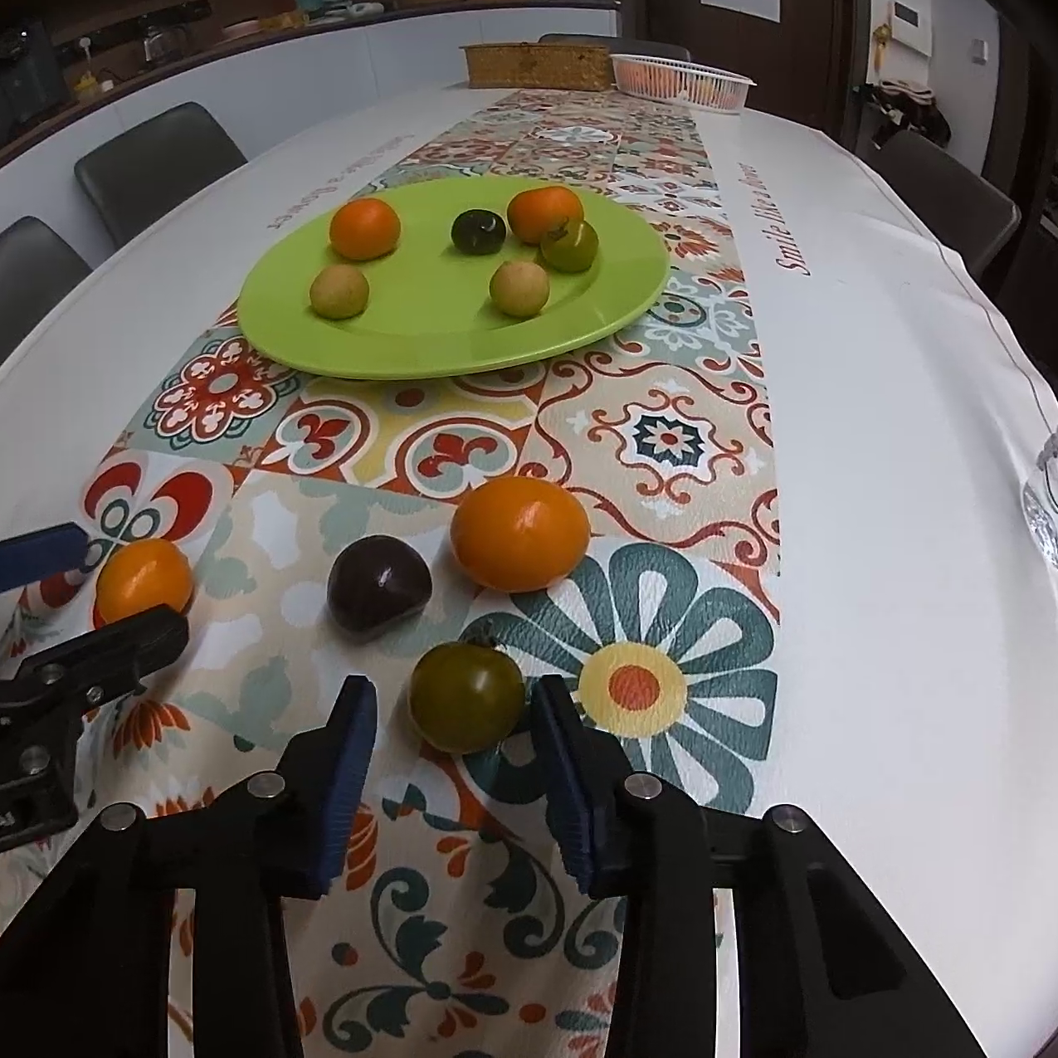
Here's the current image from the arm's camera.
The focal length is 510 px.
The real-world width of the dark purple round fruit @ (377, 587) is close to 2.8 cm.
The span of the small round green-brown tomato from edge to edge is 2.7 cm.
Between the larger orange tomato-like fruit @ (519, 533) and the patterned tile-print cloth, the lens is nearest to the larger orange tomato-like fruit.
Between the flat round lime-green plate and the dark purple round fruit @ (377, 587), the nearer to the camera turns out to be the dark purple round fruit.
